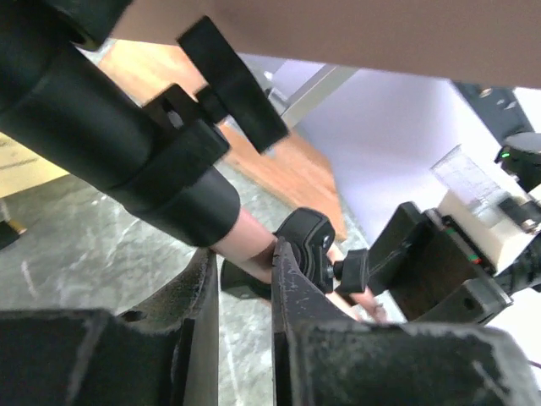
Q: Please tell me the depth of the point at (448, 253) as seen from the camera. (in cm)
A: Somewhere near 24.9 cm.
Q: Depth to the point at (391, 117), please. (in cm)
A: Roughly 74.1 cm.
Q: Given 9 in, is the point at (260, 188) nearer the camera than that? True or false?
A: False.
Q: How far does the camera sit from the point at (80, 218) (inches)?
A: About 11.6 in.
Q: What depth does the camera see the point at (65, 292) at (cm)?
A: Maybe 25.4 cm.
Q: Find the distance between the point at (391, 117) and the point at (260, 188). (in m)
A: It's about 0.367 m.
